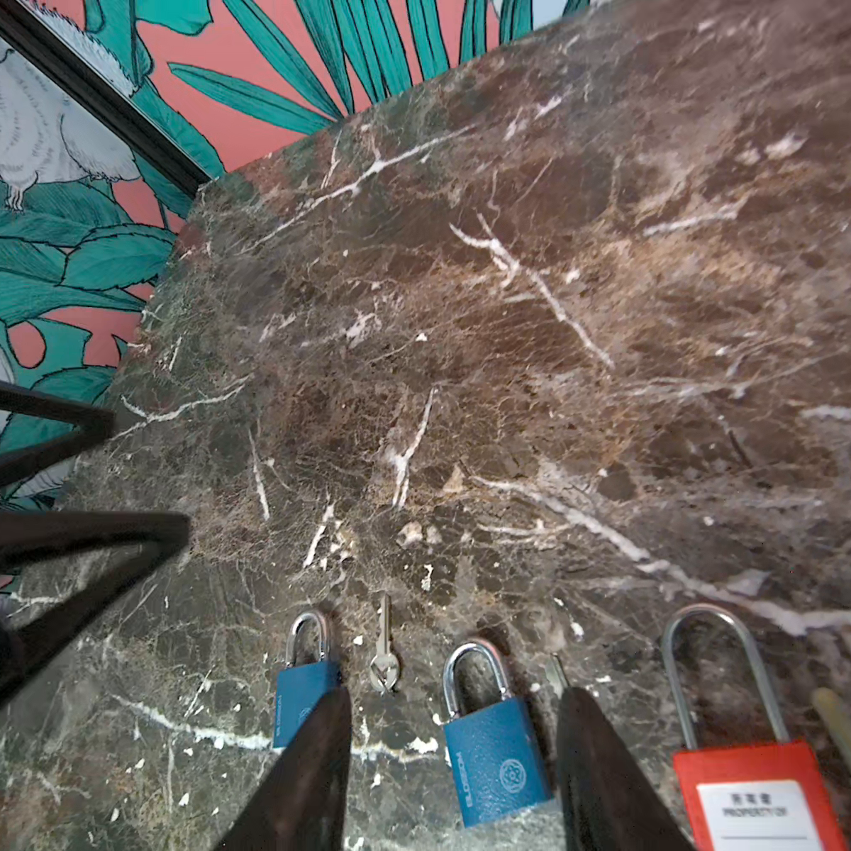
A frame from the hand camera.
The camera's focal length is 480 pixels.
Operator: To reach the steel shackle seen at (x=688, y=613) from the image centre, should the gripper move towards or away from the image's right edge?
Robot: Towards.
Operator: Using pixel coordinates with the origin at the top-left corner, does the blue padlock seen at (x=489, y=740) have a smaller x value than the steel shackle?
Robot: Yes.
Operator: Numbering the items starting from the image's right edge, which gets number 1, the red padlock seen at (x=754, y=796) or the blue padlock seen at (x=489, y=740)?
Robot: The red padlock.
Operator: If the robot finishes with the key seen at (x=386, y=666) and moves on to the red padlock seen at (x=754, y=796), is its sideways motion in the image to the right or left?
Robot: Right.
